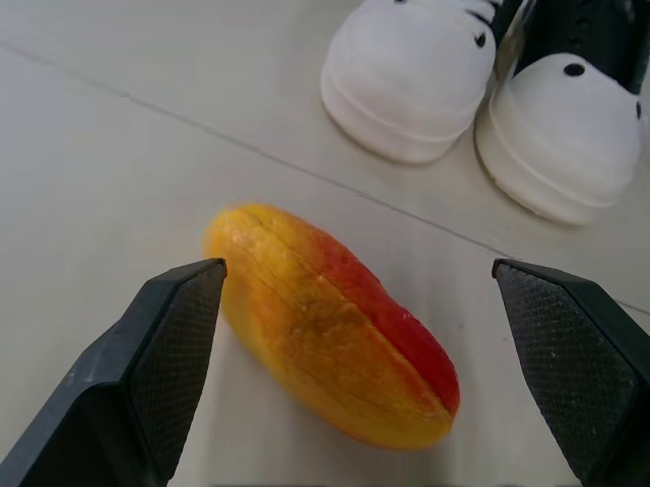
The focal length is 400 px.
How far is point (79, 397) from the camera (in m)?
0.054
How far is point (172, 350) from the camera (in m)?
0.069
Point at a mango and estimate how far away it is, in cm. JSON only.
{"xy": [329, 334], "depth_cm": 11.5}
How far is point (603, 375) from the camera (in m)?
0.062
